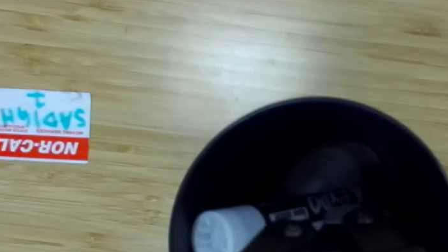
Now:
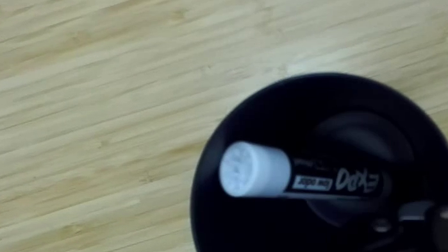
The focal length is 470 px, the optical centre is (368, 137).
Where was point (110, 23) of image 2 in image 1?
out of view
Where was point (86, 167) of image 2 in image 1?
out of view
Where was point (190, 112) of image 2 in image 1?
out of view
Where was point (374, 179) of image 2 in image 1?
moved
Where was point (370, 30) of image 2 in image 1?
out of view
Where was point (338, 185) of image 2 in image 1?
moved
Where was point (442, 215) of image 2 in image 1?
on the gripper
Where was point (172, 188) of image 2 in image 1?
out of view
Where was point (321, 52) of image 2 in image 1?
out of view
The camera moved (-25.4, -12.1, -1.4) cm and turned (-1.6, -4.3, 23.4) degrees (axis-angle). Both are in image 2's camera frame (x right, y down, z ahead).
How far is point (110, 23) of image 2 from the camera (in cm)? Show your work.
Match in image 1: out of view, so can't triangulate
Depth by eye ≈ 26.7 cm
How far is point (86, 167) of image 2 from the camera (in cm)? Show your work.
Match in image 1: out of view, so can't triangulate
Depth by eye ≈ 27.3 cm
